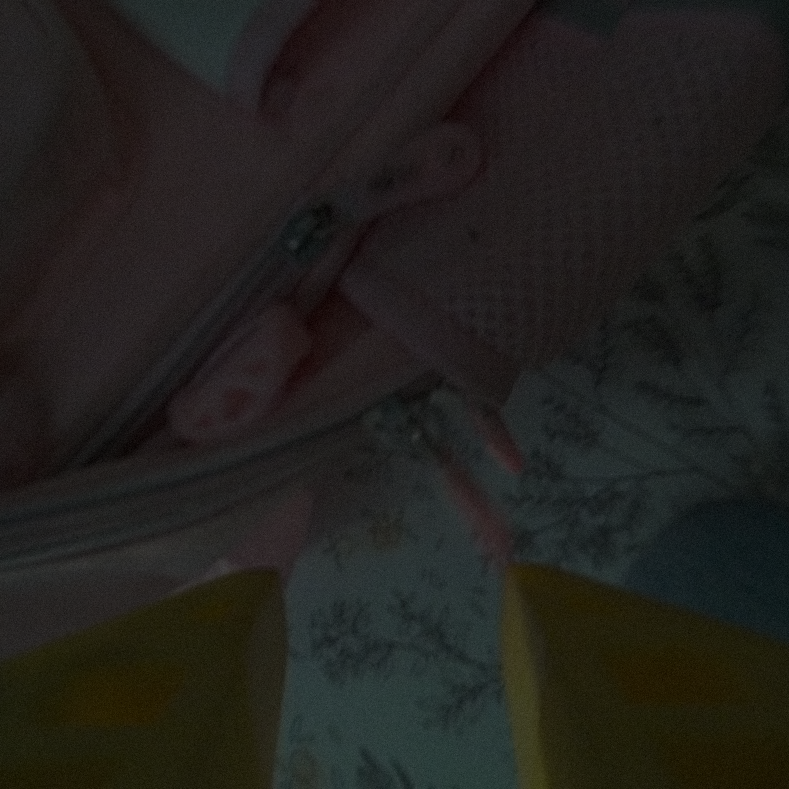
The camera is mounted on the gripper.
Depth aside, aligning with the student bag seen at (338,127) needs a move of 1.0 cm to the left and 3.4 cm up.
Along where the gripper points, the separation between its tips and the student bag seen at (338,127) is 10.6 cm.
